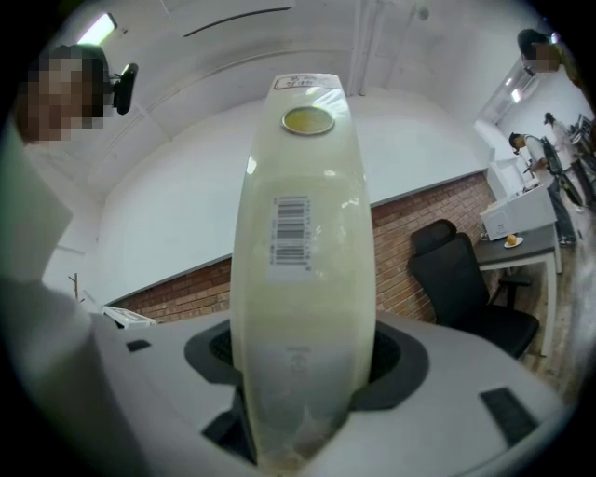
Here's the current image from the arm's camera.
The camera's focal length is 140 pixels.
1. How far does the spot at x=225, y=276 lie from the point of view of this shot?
Roughly 88.7 cm
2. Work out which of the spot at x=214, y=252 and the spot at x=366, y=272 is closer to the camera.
The spot at x=366, y=272
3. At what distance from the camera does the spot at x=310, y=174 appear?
Roughly 8.0 cm
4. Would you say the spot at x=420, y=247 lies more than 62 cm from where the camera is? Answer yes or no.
Yes
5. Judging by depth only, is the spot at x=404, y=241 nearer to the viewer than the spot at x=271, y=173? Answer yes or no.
No
